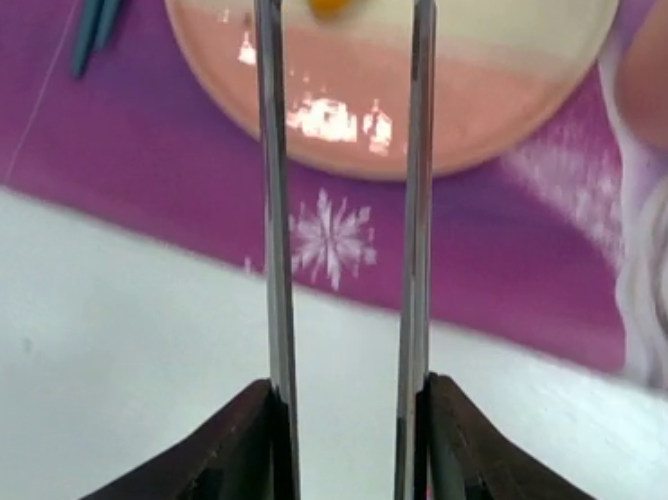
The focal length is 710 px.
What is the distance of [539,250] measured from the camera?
31.4cm

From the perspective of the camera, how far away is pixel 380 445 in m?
0.323

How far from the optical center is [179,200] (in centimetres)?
33.0

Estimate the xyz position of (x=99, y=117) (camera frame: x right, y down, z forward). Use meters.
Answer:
(-0.107, -0.060, 0.337)

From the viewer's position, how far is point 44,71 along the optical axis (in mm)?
340

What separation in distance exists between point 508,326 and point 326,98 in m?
0.131

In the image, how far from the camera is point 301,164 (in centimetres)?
32.9

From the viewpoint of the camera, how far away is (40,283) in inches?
13.41

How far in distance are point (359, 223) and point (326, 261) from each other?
0.022m

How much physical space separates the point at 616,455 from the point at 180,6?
28.6cm

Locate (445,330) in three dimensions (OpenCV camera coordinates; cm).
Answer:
(5.2, 3.7, 32.5)

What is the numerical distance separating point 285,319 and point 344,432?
2.33 inches

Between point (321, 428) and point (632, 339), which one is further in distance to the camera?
point (321, 428)

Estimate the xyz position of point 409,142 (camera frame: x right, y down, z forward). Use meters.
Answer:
(0.034, -0.047, 0.321)

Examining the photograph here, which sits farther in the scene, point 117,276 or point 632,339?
point 117,276

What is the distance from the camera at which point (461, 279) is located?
31.3 cm

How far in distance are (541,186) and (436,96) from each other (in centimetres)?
6.2

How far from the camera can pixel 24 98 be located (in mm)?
338

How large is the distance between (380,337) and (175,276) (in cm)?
9.9

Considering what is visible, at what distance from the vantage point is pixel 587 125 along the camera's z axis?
322mm
